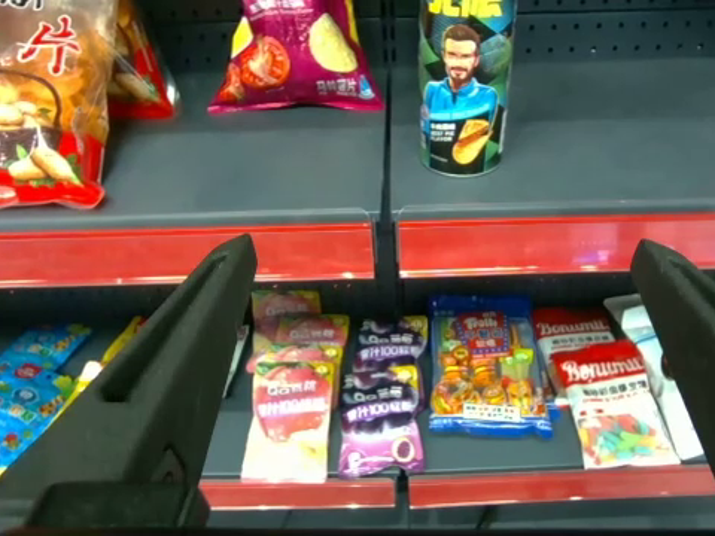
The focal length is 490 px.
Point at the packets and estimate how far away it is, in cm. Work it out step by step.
Location: (486, 365)
Opposite edges: (432, 367), (541, 367)
Size in the image = 541 - 432 = 109 px
Actual size ≈ 15.6 cm
Distance = focal length · actual size / size in the image = 490 · 15.6 / 109 = 70.1 cm
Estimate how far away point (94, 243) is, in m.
0.35
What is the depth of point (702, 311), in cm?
10.0
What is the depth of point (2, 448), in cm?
71.0
